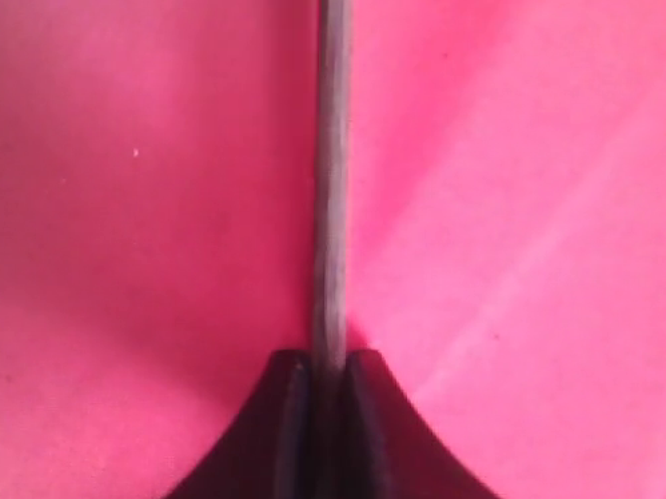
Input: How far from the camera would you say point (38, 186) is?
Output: 11.8 centimeters.
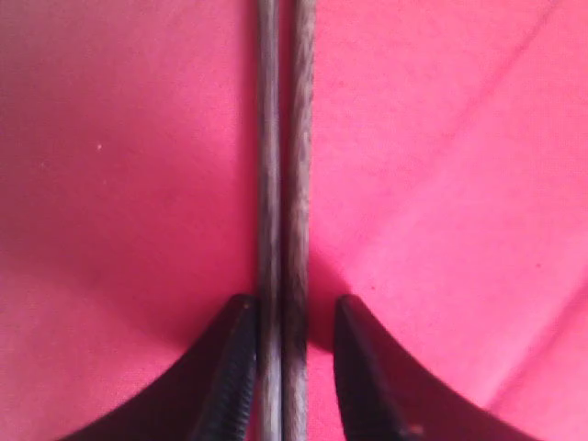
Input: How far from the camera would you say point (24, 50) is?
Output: 10.4 centimeters.
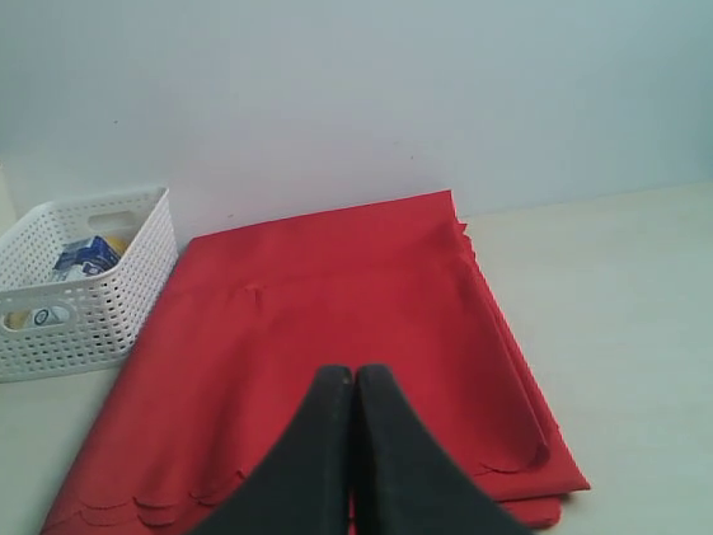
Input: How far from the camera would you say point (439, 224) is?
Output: 64.5 centimeters.
